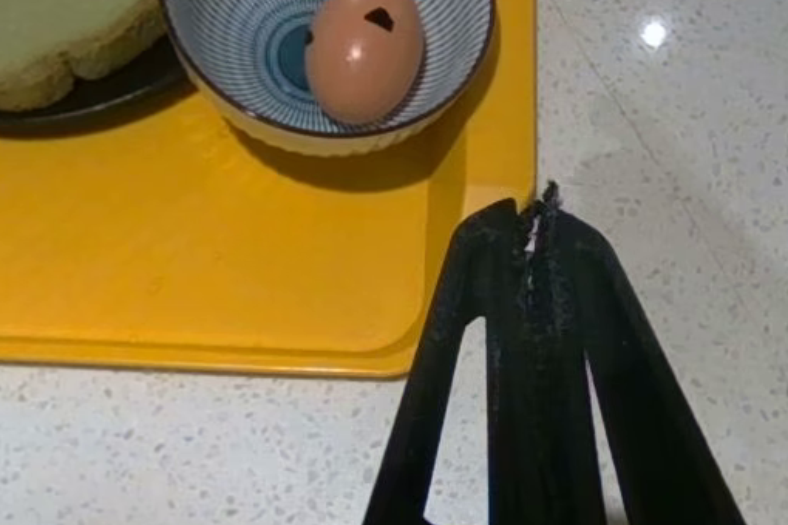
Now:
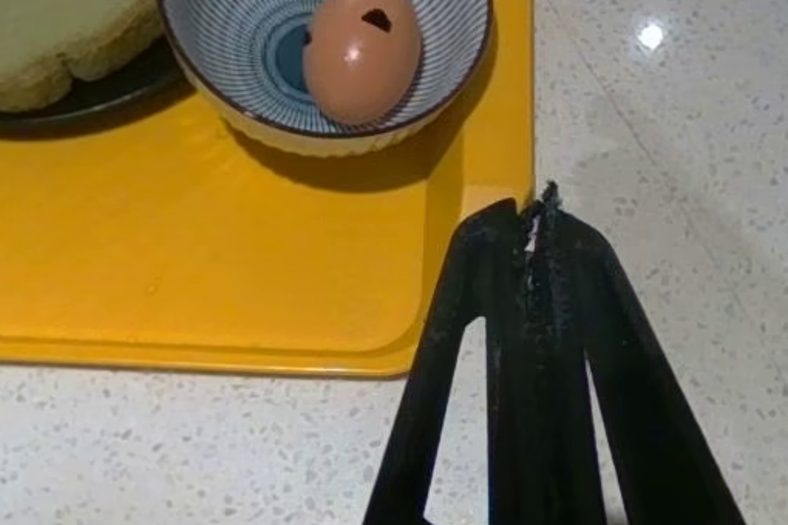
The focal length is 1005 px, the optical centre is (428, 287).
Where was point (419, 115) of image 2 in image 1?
[422, 114]
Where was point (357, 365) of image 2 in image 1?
[359, 365]
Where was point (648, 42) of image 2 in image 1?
[651, 41]
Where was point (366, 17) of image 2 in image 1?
[369, 16]
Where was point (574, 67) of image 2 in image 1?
[576, 66]
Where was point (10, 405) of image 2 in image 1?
[11, 404]
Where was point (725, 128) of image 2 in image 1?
[728, 128]
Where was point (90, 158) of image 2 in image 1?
[92, 157]
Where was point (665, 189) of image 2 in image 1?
[668, 188]
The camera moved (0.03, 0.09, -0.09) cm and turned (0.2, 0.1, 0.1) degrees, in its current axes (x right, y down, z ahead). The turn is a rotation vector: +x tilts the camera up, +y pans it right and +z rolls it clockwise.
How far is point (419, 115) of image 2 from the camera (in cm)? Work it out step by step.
Match in image 1: (422, 114)
Lens distortion: small
Without the rotation = (422, 114) rotated by (-0.2, -0.1, -0.1) degrees = (420, 118)
Shift in y = 118 - 115 = 3 px, too small to triangulate
Depth ≈ 33.5 cm
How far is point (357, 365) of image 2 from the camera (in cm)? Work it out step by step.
Match in image 1: (359, 365)
Lens distortion: small
Without the rotation = (359, 365) rotated by (-0.2, -0.1, -0.1) degrees = (357, 369)
Shift in y = 369 - 365 = 4 px, too small to triangulate
Depth ≈ 35.6 cm
